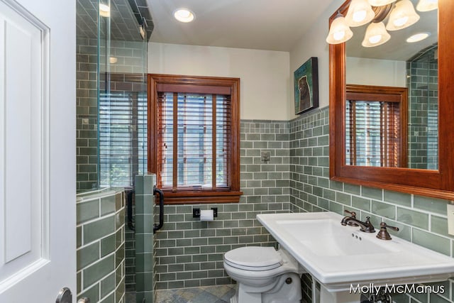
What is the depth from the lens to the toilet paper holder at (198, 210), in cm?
228.9
